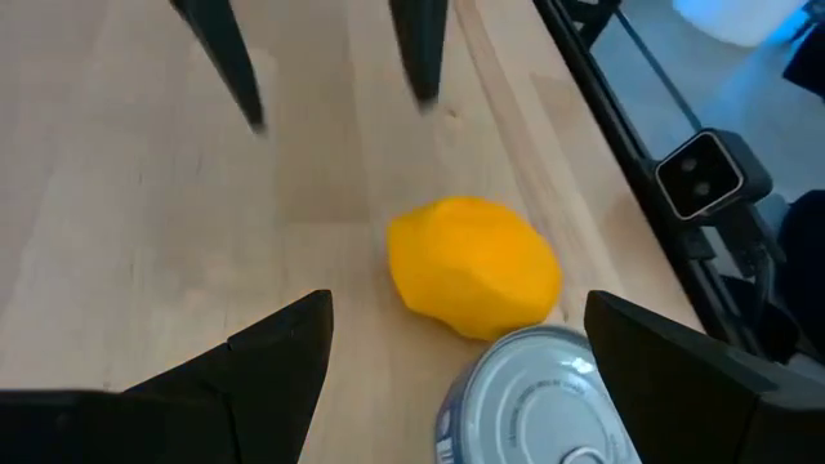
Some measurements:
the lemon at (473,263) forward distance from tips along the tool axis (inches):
2.6
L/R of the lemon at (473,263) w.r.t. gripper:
right
